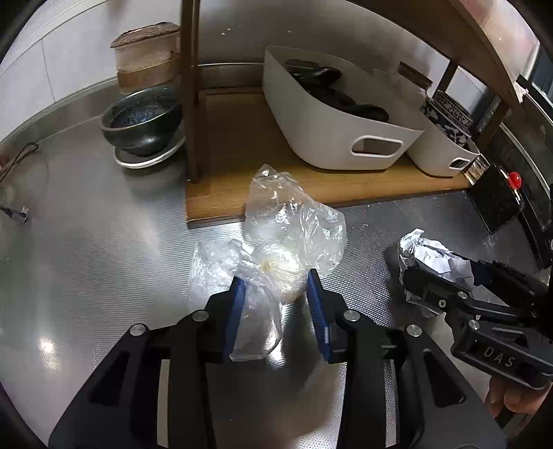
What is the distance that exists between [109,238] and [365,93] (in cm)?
33.7

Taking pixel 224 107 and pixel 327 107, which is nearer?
pixel 327 107

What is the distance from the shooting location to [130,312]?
10.5cm

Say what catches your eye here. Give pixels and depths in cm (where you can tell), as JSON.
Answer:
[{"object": "shelf leg", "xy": [192, 86], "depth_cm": 9.9}, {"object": "dark bowl", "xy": [141, 121]}, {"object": "black box", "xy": [498, 197]}, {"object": "clear plastic bag", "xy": [294, 227]}]

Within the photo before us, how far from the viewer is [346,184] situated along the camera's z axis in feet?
0.61

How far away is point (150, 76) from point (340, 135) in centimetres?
19.5

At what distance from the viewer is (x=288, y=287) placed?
0.12 meters

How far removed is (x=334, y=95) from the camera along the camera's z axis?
0.24 meters

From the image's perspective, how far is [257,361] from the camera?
0.349 feet

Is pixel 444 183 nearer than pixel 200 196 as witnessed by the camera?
No

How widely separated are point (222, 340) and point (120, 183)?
17.2 cm

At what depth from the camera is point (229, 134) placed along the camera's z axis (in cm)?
20.0

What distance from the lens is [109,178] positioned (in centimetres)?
15.6

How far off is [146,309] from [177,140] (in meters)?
0.14

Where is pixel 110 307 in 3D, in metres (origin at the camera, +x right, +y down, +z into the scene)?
(-0.113, 0.058, 0.102)

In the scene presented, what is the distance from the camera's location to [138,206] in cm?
14.7

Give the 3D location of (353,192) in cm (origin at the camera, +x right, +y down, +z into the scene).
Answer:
(7.0, -2.8, 18.3)

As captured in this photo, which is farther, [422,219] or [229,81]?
[229,81]
